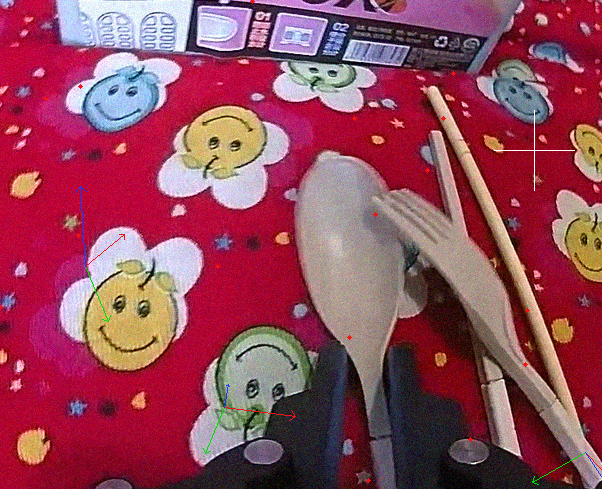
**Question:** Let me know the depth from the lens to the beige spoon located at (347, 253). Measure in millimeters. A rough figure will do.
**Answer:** 136

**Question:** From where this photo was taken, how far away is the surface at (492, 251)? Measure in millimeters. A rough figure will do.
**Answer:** 149

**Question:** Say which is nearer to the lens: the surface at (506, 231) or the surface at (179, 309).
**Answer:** surface at (179, 309)

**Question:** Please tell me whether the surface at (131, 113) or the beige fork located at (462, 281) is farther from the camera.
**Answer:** surface at (131, 113)

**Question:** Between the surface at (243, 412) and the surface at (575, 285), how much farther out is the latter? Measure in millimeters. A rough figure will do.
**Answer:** 35

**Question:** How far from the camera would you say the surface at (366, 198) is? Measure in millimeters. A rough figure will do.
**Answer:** 142

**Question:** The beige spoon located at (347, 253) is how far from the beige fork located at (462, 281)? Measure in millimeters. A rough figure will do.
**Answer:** 33

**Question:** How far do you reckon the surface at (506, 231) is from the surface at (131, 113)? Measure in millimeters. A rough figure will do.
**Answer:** 131

